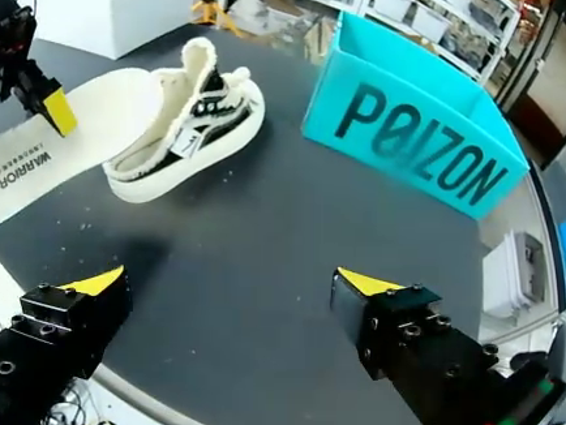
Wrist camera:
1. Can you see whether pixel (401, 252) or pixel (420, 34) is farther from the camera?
pixel (420, 34)
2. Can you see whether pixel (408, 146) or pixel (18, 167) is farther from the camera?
pixel (408, 146)
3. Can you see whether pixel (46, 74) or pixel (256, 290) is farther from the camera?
pixel (46, 74)
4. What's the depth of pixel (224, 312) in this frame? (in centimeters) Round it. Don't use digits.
twenty-six centimetres
